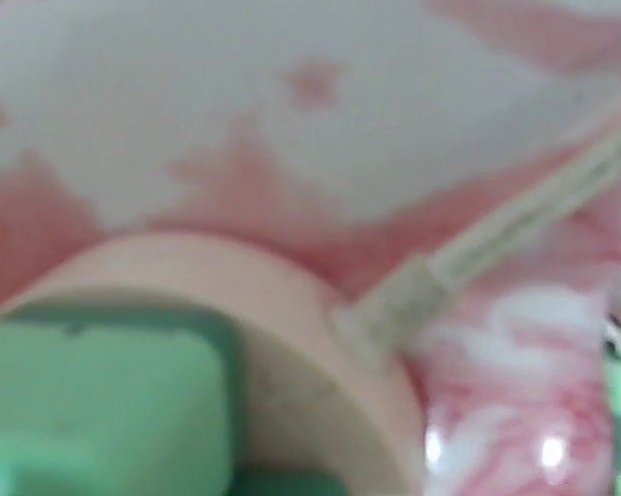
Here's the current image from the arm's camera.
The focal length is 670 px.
Judging by depth only, is the spot at <356, 38> nearer to the viewer than the spot at <470, 414>? True or false? -> true
Camera distance of the spot at <555, 31>, in centimeters? -> Somewhere near 10.6 centimetres.
Which one's nearer, the spot at <482, 489> or the spot at <612, 137>? -> Pretty sure it's the spot at <612, 137>.
